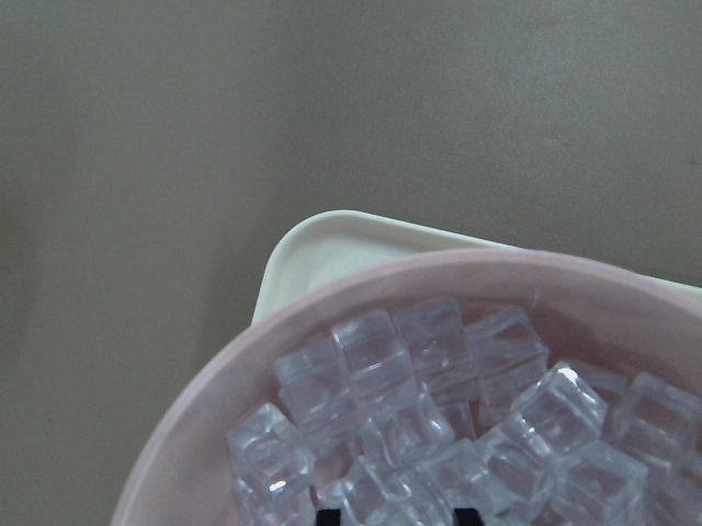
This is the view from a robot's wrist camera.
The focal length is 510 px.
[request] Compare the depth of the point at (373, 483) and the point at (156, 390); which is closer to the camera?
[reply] The point at (373, 483)
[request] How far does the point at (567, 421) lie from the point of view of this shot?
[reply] 0.160 m
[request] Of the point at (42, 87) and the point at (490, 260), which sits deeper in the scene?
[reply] The point at (42, 87)
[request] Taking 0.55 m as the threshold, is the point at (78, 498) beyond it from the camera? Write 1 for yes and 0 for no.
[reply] 0
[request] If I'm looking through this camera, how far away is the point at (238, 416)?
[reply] 0.167 m
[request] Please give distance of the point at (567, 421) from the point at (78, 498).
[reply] 0.216 m
